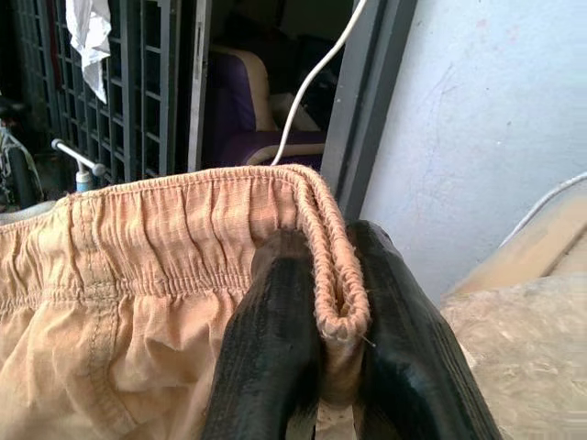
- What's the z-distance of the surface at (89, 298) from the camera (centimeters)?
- about 11.5 cm
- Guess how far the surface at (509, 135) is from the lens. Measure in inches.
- about 21.7 in
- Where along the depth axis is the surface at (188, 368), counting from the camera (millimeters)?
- about 110 mm
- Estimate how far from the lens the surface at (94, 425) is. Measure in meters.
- about 0.111 m
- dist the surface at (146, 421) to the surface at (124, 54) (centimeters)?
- about 134.3 cm
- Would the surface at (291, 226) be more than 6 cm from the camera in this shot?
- yes
